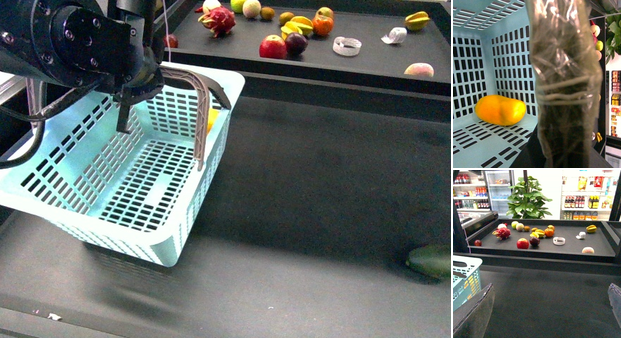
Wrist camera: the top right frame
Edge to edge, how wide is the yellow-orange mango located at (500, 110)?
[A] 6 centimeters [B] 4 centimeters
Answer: [A] 6 centimeters
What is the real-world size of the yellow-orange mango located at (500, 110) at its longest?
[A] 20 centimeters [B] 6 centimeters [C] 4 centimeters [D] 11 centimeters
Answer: [D] 11 centimeters
